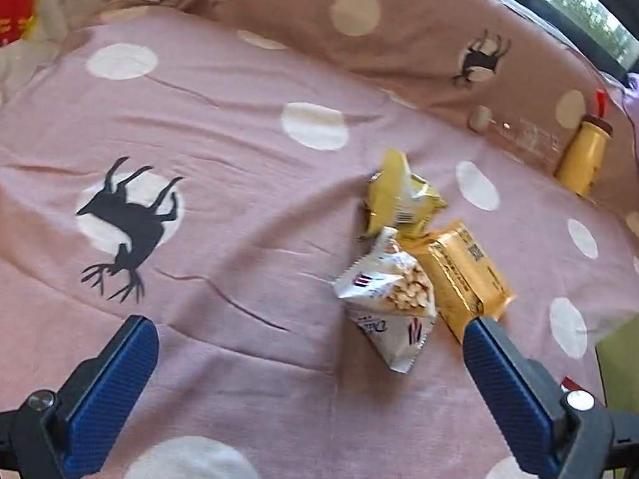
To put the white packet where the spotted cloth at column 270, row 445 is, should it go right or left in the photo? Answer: left
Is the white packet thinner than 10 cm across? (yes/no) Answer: yes
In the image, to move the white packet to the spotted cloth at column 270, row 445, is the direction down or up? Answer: down
